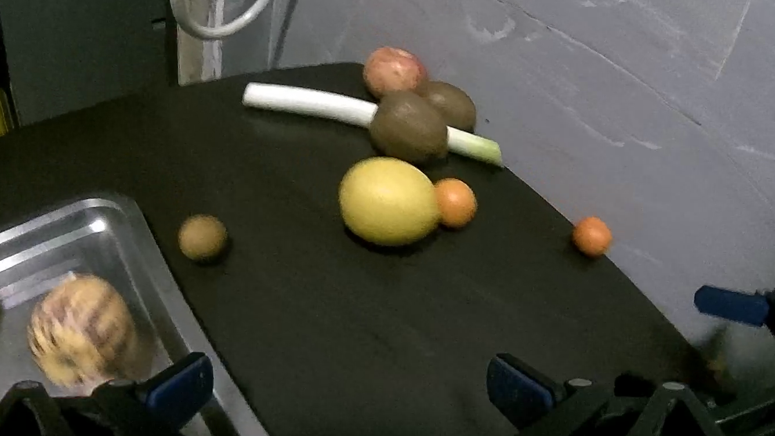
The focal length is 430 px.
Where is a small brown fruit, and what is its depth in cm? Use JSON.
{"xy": [202, 238], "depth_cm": 23.3}
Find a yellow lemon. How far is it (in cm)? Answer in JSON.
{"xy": [386, 200], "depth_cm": 24.8}
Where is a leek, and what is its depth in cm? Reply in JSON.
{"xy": [311, 105], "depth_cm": 36.8}
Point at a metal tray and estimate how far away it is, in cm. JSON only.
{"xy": [115, 228], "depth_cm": 24.4}
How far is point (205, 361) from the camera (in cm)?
12.7
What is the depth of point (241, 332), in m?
0.222
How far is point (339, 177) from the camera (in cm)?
32.9
